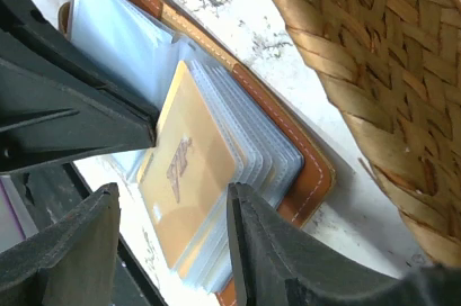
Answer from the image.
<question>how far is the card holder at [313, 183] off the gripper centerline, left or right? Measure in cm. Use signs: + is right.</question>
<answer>4.6</answer>
